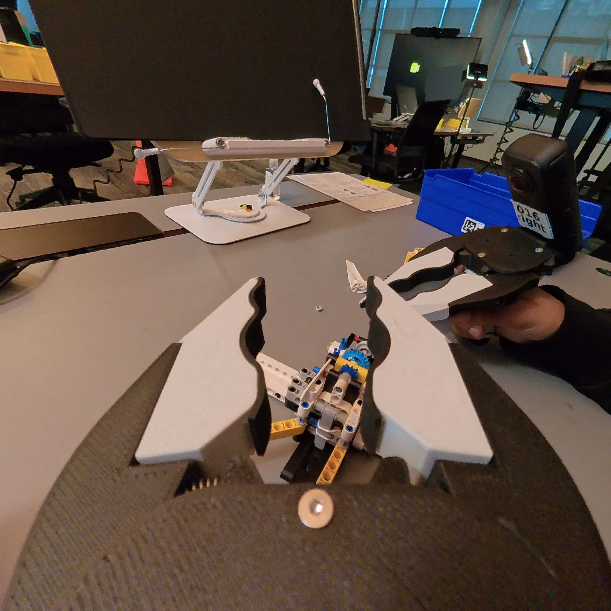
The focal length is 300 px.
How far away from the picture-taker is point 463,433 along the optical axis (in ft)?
0.212

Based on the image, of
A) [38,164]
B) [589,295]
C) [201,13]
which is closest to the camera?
[201,13]

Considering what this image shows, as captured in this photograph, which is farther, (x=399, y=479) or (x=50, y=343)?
(x=50, y=343)

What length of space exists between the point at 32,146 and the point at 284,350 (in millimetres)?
1979

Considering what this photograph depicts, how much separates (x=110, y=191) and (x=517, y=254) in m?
2.942

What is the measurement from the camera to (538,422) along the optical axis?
0.847 feet

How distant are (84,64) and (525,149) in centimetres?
39.1

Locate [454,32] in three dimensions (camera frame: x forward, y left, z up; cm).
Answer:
(486.5, -251.2, 456.9)

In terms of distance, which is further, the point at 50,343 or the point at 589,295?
the point at 589,295

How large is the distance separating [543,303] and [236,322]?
0.997ft

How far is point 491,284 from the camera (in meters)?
0.234

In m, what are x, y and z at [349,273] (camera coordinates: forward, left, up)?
(0.426, -0.065, 0.045)

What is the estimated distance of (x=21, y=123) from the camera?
1.532 m

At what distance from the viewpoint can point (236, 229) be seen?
1.657 feet

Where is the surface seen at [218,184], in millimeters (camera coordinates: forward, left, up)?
(2968, 836, 1182)

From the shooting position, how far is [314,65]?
0.458m

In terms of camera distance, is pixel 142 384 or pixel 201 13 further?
pixel 201 13

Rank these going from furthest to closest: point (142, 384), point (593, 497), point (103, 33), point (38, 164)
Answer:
1. point (38, 164)
2. point (103, 33)
3. point (593, 497)
4. point (142, 384)

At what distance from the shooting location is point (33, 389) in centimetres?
23.8

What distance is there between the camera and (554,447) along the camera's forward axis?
0.240 metres

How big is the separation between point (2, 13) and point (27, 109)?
0.609 m

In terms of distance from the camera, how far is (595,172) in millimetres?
1883

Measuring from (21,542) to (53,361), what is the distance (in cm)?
13.7
